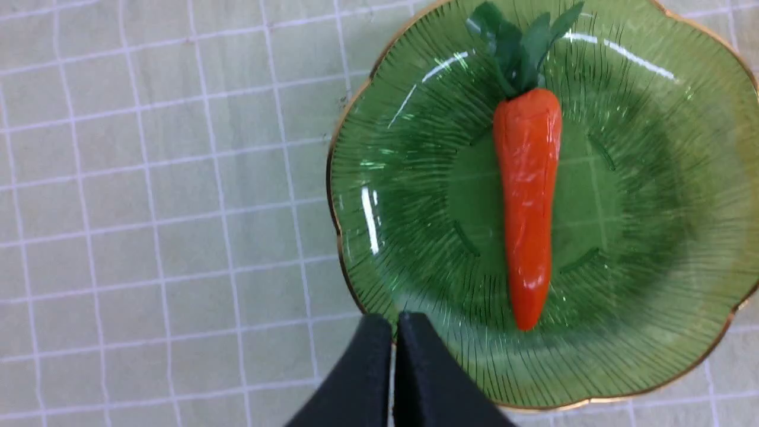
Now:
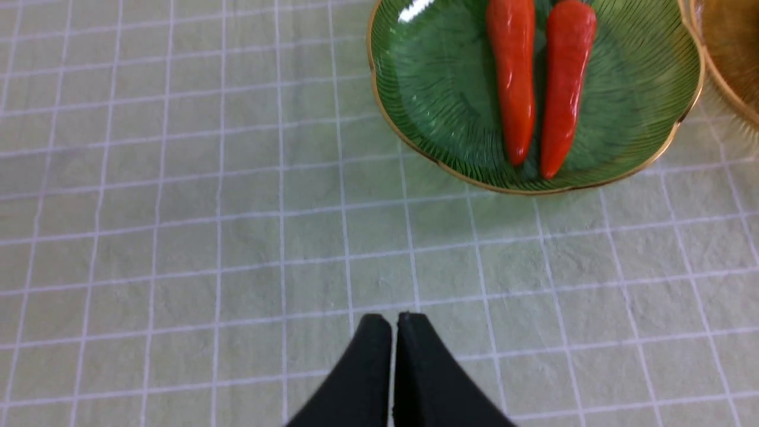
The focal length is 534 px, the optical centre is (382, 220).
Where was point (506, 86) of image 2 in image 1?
[516, 243]
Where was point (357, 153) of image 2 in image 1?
[329, 310]
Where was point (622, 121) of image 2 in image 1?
[663, 267]
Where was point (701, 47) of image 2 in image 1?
out of view
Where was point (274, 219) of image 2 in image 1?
[237, 398]
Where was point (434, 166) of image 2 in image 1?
hidden
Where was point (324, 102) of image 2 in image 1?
[282, 237]
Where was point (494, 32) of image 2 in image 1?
[499, 154]
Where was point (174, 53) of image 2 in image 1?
[84, 166]
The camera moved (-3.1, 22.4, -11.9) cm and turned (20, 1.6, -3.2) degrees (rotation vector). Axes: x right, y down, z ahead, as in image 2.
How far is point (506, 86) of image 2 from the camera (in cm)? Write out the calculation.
Same point in image 1: (516, 243)
Lens distortion: small
With the camera's turn undone = (516, 243) rotated by (-20, -1.6, 3.2) degrees = (503, 448)
Disparity in y = 448 - 86 = 362 px
Pixels from centre = 448 - 220 = 228 px
Depth = (focal length · move down - pixels from centre · move ahead) / disparity = (534 · 22.4 - 228 · (-11.9)) / 362 = (11961.6 - (-2713.2)) / 362 = 14674.8 / 362 = 40.5 cm
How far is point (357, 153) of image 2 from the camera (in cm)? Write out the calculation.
Same point in image 1: (329, 310)
Lens distortion: small
With the camera's turn undone = (329, 310) rotated by (-20, -1.6, 3.2) degrees = (294, 519)
Disparity in y = 519 - 153 = 366 px
Pixels from centre = 519 - 220 = 299 px
Depth = (focal length · move down - pixels from centre · move ahead) / disparity = (534 · 22.4 - 299 · (-11.9)) / 366 = (11961.6 - (-3558.1)) / 366 = 15519.7 / 366 = 42.4 cm
